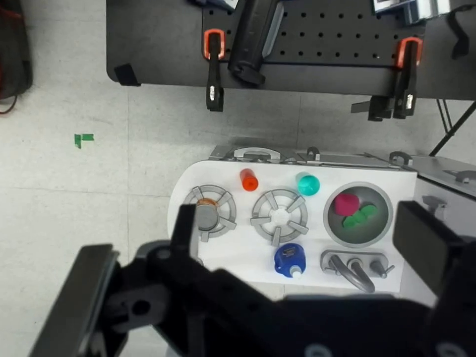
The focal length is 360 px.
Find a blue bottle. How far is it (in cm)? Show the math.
Position in the image: (290, 259)
Edge pixels: (288, 243), (291, 277)
Span in the image = √((291 - 288)² + (277 - 243)²) = 34 px
True span ≈ 8.1 cm
Depth = focal length · true span / span in the image = 360 · 8.1 / 34 = 85.8 cm
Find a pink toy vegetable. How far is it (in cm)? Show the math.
Position in the image: (346, 204)
Edge pixels: (333, 205), (359, 205)
Span in the image = 359 - 333 = 26 px
True span ≈ 6.1 cm
Depth = focal length · true span / span in the image = 360 · 6.1 / 26 = 84.5 cm
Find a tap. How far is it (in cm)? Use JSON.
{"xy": [346, 273], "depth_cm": 81.8}
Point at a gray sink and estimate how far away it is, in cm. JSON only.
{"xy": [369, 233], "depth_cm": 86.8}
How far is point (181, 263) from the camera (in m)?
0.105
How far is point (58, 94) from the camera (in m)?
1.323
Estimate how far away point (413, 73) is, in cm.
48.7
